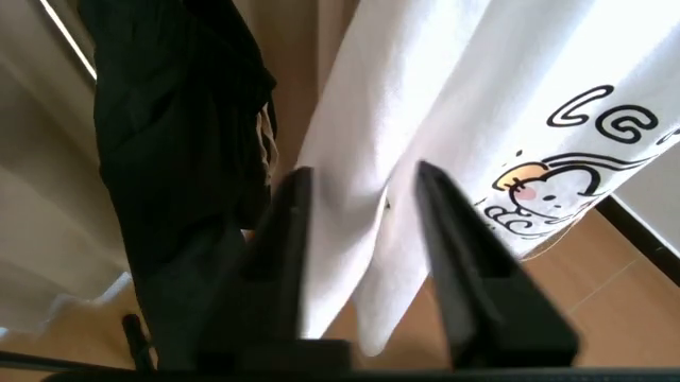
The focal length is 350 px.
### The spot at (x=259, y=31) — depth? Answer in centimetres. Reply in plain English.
The range from the camera to the spot at (x=259, y=31) is 67.8 cm.

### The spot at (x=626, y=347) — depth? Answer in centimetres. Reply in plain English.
The range from the camera to the spot at (x=626, y=347) is 111.7 cm.

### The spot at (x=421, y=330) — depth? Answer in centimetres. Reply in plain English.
The range from the camera to the spot at (x=421, y=330) is 114.7 cm.

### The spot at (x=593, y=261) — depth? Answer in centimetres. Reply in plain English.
The range from the camera to the spot at (x=593, y=261) is 127.6 cm.

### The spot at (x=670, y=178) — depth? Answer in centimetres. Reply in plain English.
The range from the camera to the spot at (x=670, y=178) is 113.3 cm.

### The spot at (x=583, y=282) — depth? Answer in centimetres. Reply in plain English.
The range from the camera to the spot at (x=583, y=282) is 123.3 cm.

